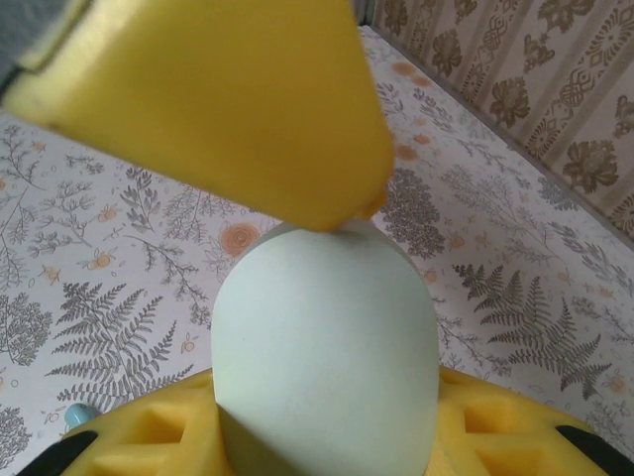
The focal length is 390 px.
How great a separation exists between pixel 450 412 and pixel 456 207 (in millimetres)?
402

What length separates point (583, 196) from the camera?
49.1 centimetres

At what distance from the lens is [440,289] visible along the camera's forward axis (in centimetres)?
37.6

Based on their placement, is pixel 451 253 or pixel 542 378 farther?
pixel 451 253

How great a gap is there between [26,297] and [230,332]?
36.5 cm

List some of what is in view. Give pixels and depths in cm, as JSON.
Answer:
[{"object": "pale green egg-shaped charging case", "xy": [327, 362], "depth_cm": 6.6}]

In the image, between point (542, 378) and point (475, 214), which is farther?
point (475, 214)

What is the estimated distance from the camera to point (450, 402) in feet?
0.234

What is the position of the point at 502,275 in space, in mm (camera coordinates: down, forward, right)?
(38, 392, 186)

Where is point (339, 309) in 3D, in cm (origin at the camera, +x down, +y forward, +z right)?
(1.2, 6.7, 0.3)

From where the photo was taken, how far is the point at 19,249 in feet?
1.201

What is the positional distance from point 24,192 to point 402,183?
417 mm

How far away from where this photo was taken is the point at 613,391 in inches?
12.91

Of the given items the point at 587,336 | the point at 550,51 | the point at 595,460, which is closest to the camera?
the point at 595,460

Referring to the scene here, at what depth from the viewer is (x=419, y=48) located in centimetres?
66.8

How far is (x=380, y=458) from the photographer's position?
0.066 m

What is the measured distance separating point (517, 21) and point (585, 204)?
0.252 m

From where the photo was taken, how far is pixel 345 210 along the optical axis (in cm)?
6.7
